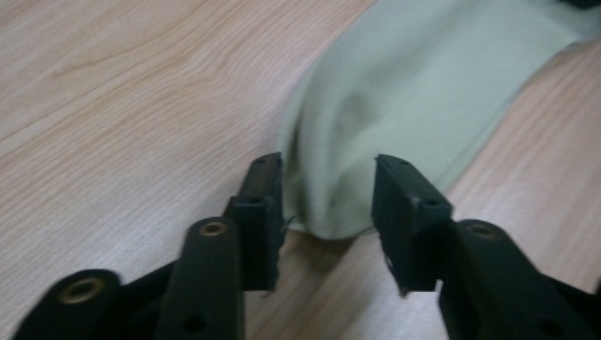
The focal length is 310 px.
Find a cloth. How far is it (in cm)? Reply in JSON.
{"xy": [403, 95], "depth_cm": 11.9}
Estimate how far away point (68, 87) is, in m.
0.13
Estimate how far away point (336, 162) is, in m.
0.10
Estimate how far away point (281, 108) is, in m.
0.13
